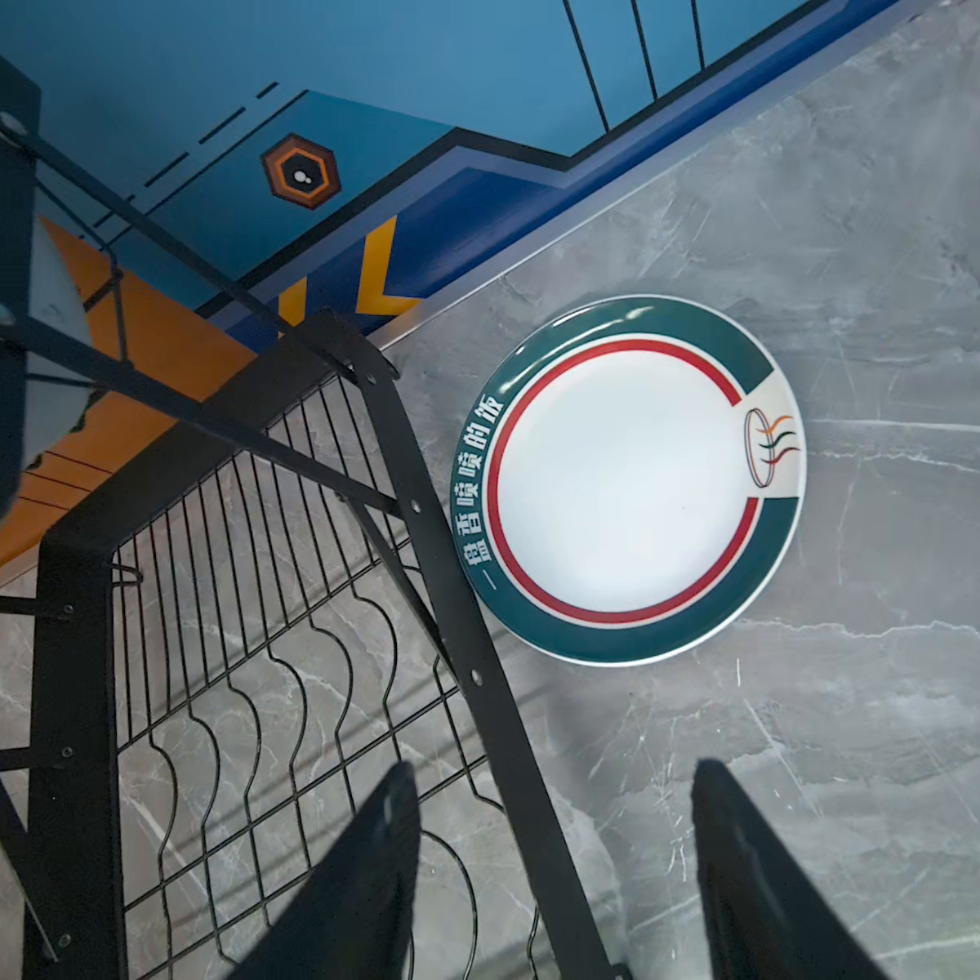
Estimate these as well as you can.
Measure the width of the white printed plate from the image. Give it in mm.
approx. 197 mm

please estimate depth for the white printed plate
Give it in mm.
approx. 315 mm

